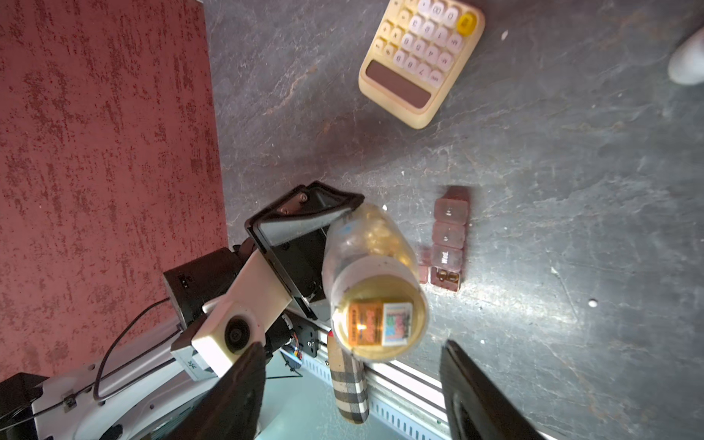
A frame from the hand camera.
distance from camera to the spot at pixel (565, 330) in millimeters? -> 291
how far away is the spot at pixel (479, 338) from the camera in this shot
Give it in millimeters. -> 350
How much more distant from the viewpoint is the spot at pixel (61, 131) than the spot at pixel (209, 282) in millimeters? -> 251
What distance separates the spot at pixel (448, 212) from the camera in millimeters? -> 323
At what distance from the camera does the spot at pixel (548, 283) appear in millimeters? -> 293
